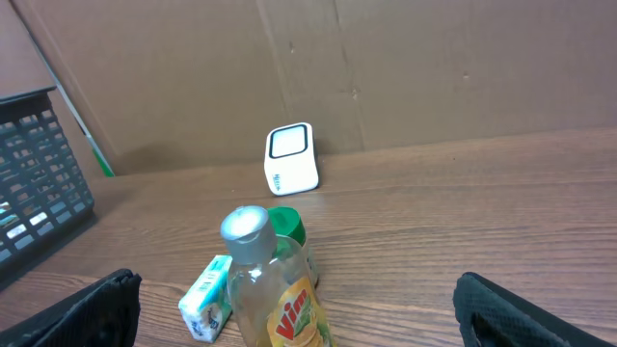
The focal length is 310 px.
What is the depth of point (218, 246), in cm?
46.6
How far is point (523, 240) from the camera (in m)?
0.326
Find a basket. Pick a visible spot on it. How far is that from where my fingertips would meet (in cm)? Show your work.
Where the fingertips would meet: pixel (305, 286), depth ≈ 9.5 cm
Basket: pixel (45, 196), depth ≈ 57.2 cm
Ahead = object depth − fingertip depth = 57.2 − 9.5 = 47.7 cm
Right of the fingertips ≈ -48.1 cm
Down from the fingertips ≈ 1.0 cm
Distance = √(ahead² + right² + down²) = √(47.7² + (-48.1)² + 1.0²) = 67.7 cm
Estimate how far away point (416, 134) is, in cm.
59.2
